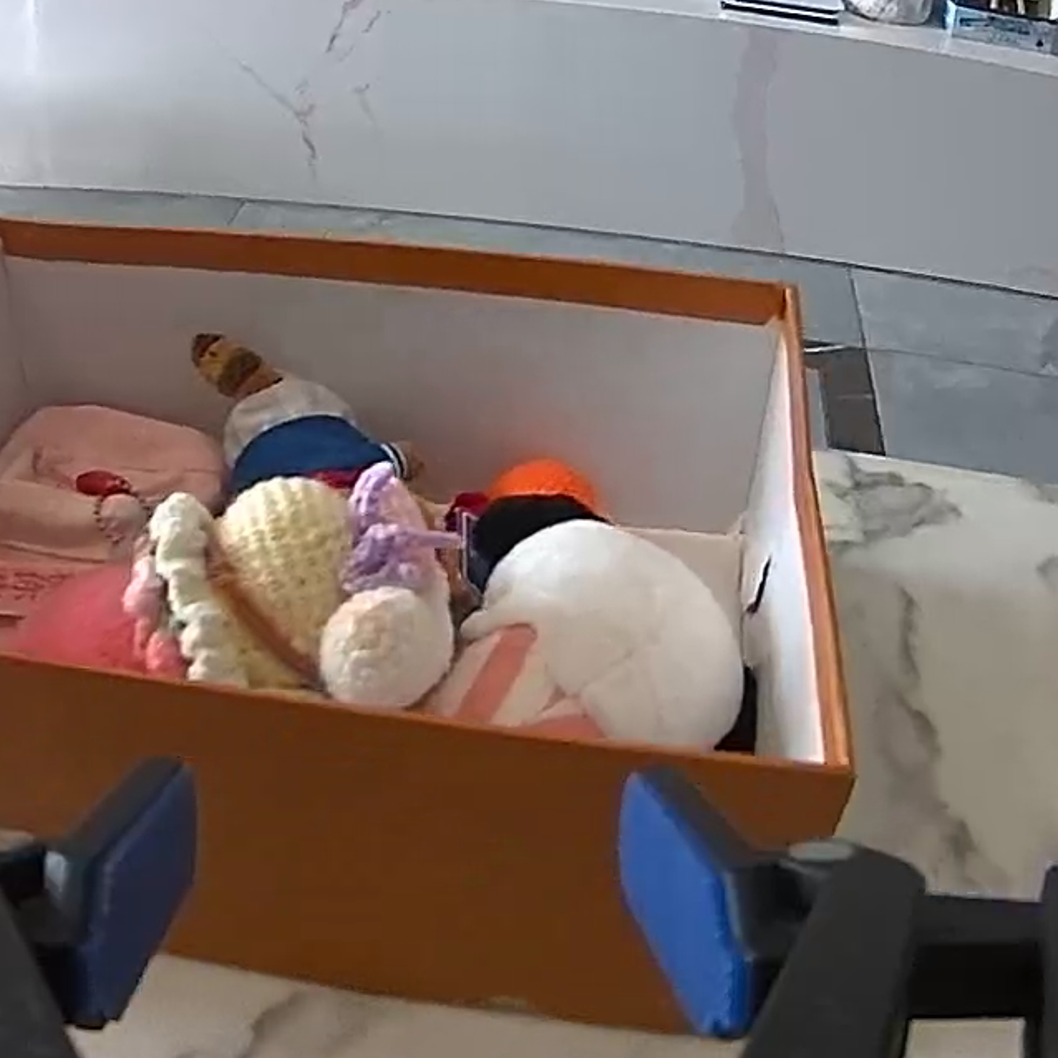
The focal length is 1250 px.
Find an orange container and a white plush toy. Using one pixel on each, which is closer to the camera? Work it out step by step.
Orange container: at (373, 854), depth ~ 28.2 cm
White plush toy: at (632, 637), depth ~ 33.5 cm
Compare the depths: 28.2 < 33.5
Closer to the camera: orange container
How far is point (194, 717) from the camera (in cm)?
26.3
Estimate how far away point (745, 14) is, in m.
1.34
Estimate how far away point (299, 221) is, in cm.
156.3
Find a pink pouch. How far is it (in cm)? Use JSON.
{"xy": [70, 488], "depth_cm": 42.5}
